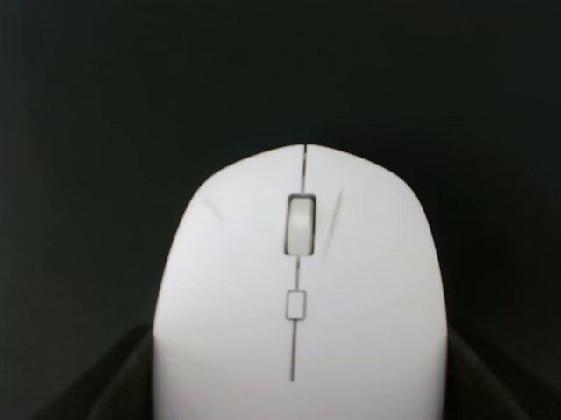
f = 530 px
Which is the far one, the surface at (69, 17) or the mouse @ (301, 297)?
the surface at (69, 17)

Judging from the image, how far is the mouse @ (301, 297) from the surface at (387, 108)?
approximately 66 mm

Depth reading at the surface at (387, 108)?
approximately 152 mm

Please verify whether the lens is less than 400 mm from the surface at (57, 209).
yes

